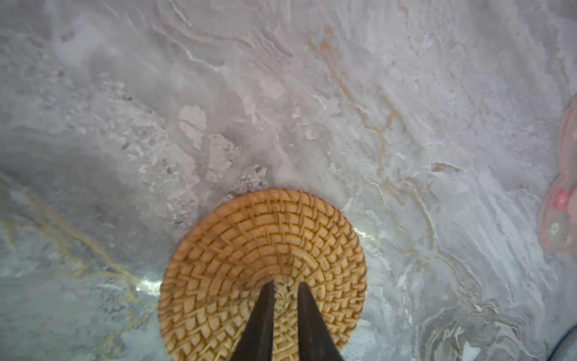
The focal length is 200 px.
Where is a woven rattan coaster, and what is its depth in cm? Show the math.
Position in the image: (277, 236)
Endpoints: (165, 275), (365, 275)
Apparent span = 365 - 165 = 200 px
Real span ≈ 10.4 cm
Depth = focal length × real span / apparent span = 200 × 10.4 / 200 = 10.4 cm
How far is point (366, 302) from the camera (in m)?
0.127
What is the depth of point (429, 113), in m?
0.120
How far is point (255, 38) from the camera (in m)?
0.091
